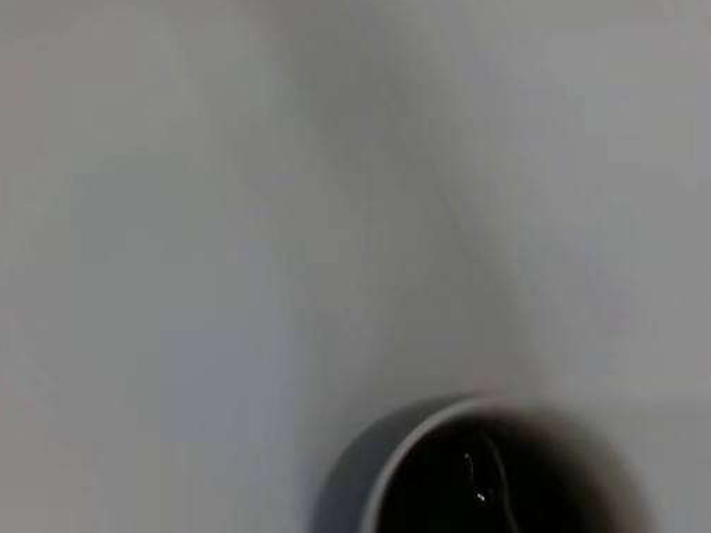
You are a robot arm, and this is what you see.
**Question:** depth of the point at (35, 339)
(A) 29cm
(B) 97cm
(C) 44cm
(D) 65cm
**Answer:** A

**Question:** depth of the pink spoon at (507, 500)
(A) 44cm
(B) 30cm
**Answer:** B

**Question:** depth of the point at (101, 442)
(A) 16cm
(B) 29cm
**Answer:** B

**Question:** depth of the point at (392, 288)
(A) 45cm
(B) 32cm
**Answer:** B

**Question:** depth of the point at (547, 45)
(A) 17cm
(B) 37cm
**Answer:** B

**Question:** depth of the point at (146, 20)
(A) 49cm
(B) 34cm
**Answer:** B

